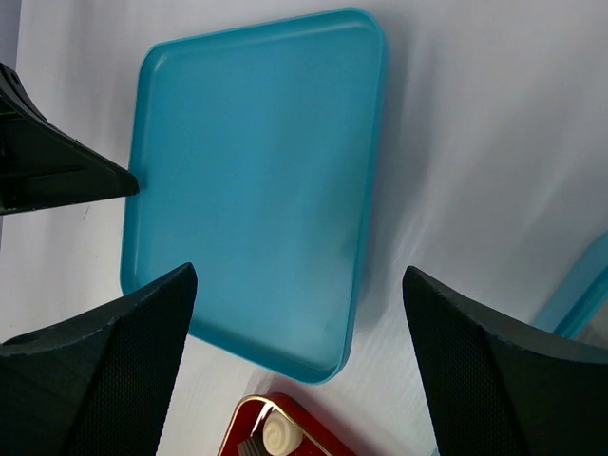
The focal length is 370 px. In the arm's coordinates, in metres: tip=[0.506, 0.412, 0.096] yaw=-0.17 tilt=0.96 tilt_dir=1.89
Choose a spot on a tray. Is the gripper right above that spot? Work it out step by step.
Tray: at (256, 127)
Spot straight below the gripper: (362, 255)
Offset right in the picture: about -0.070 m
Offset up in the picture: about 0.073 m
Picture right, in the arm's axes = (cos(yaw), sin(yaw)) = (cos(-0.17), sin(-0.17)) = (0.986, -0.169)
Picture up, in the arm's axes = (-sin(yaw), cos(yaw)) = (0.169, 0.986)
Move = offset right * picture right + offset up * picture up = -0.070 * (0.986, -0.169) + 0.073 * (0.169, 0.986) = (-0.057, 0.084) m
Target = tip + move = (0.506, 0.412) + (-0.057, 0.084) = (0.449, 0.496) m
Distance to move = sqrt((-0.057)^2 + 0.084^2) = 0.102 m
Lined up (within 0.02 m)? 0.102 >= 0.02, so no
